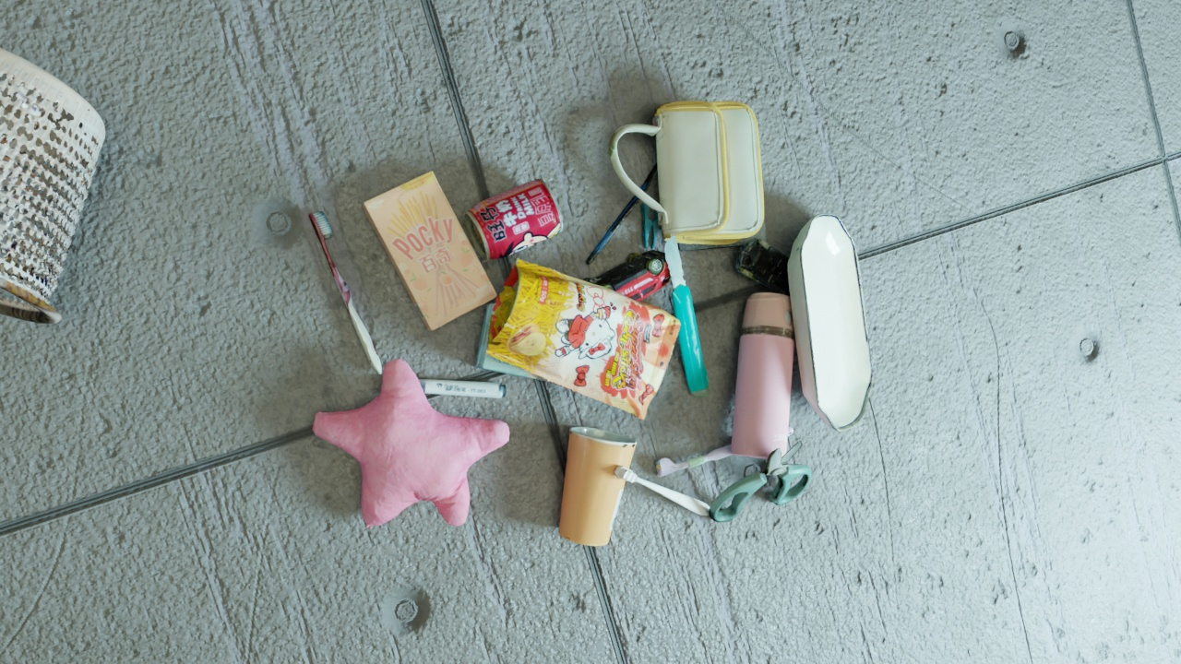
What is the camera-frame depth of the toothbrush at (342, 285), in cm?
91.5
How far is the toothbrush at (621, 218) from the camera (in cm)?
100.9
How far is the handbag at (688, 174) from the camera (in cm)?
98.7
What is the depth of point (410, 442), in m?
0.867
